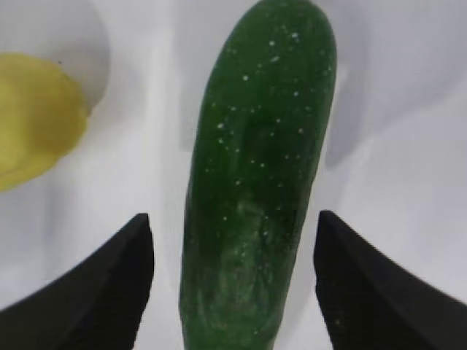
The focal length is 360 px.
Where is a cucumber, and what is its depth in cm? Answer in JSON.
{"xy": [255, 182], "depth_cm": 11.3}
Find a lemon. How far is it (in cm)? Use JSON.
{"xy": [32, 119], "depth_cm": 11.7}
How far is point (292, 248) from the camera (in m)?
0.124
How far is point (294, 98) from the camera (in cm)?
11.0
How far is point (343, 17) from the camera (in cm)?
13.3
